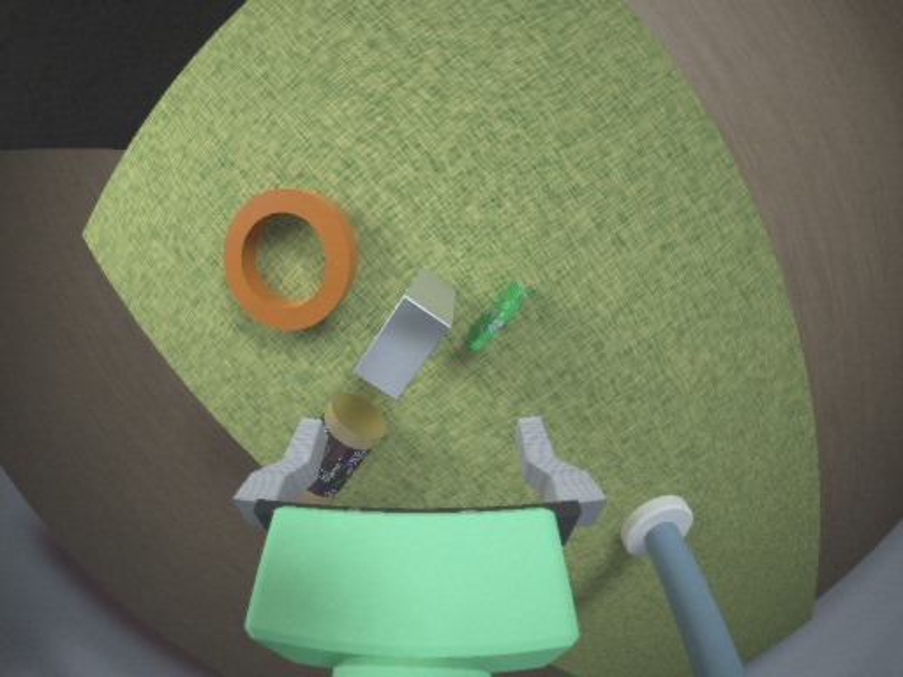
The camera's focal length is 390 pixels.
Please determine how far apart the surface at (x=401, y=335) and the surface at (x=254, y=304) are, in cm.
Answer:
about 15.4cm
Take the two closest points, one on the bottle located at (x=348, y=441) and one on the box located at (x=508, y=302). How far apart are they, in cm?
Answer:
about 10.9cm
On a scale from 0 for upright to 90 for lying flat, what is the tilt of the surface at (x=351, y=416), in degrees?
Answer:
about 0 degrees
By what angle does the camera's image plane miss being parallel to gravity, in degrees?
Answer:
about 70 degrees
